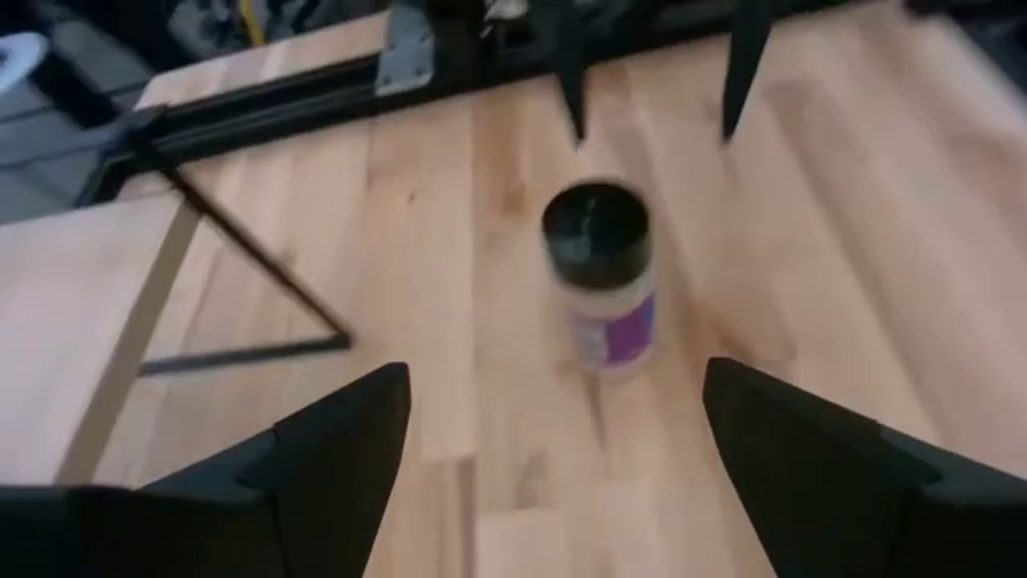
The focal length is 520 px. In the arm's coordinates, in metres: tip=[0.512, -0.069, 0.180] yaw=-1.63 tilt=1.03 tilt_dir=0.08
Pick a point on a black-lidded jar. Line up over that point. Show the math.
Black-lidded jar: at (597, 215)
Spot straight below the gripper: (624, 554)
Offset right in the image: about 0.010 m, after correcting for the viewing angle (in raw pixels, the point is left of the landing spot)
Offset up in the image: about 0.102 m
Image right, in the arm's axes = (cos(yaw), sin(yaw)) = (cos(-1.63), sin(-1.63)) = (-0.059, -0.998)
Image up, in the arm's axes = (-sin(yaw), cos(yaw)) = (0.998, -0.059)
Move = offset right * image right + offset up * image up = 0.010 * (-0.059, -0.998) + 0.102 * (0.998, -0.059) = (0.101, -0.016) m
New position = tip + move = (0.512, -0.069) + (0.101, -0.016) = (0.613, -0.085) m
Distance to move = sqrt(0.101^2 + (-0.016)^2) = 0.102 m
Lined up before the move (within 0.02 m)? 0.102 >= 0.02, so no
